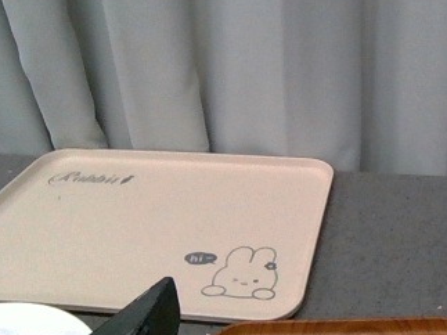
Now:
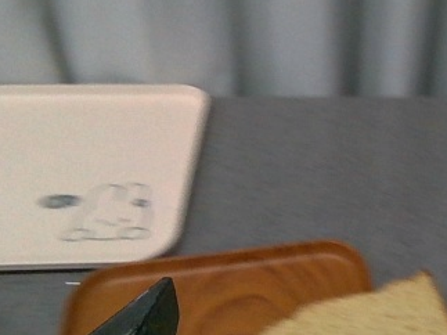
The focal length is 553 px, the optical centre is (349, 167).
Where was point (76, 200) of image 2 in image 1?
[214, 258]
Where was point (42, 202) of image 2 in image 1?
[184, 258]
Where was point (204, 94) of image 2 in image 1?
[329, 168]
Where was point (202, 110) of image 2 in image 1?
[328, 182]
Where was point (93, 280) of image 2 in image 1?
[224, 334]
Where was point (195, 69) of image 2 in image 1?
[323, 145]
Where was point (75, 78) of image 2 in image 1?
[219, 147]
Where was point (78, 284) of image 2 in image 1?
out of view
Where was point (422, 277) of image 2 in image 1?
out of view
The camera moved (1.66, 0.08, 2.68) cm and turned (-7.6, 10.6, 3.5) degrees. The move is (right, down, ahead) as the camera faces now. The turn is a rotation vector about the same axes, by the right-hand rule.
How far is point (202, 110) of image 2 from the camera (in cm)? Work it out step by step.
Same point in image 1: (328, 182)
Lens distortion: small
With the camera's turn undone = (328, 182) rotated by (7.6, -10.6, -3.5) degrees = (222, 112)
Parallax in x = 222 − 202 = 20 px
Pixels from centre = 222 − 349 = -127 px
Depth = (focal length × move right − pixels from centre × move ahead) / parallax = (553 × 1.66 − (-127) × 2.68) / 20 = (917.98 − (-340.36)) / 20 = 1258.34 / 20 = 62.9 cm
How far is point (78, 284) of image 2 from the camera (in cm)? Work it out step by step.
Same point in image 1: out of view, so can't triangulate
Depth by eye ≈ 41.2 cm
